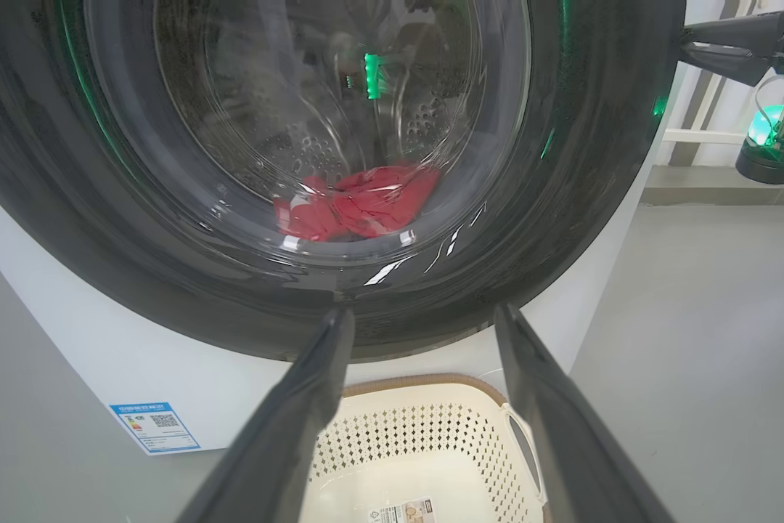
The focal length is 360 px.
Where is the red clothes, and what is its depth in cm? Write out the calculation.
Position in the image: (357, 203)
Endpoints: (277, 215), (429, 195)
Span in pixels = √((429 − 277)² + (215 − 195)²) = 153 px
Physical span ≈ 15.8 cm
Distance = focal length × physical span ÷ span in pixels = 360 × 15.8 ÷ 153 = 37.2 cm
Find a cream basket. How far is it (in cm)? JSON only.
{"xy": [422, 384], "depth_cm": 45.7}
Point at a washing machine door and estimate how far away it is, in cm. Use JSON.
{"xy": [190, 240], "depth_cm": 29.5}
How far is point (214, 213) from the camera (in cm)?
31.3
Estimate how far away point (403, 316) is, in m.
0.348
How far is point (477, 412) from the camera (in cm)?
47.1
